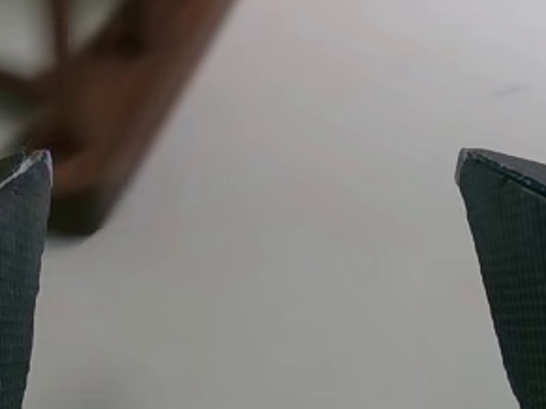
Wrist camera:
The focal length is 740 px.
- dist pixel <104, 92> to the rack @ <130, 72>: 0.010m
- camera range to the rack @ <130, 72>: 0.189m
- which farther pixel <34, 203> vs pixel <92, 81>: pixel <92, 81>
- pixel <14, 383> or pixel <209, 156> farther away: pixel <209, 156>
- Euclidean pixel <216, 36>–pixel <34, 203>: 0.143m
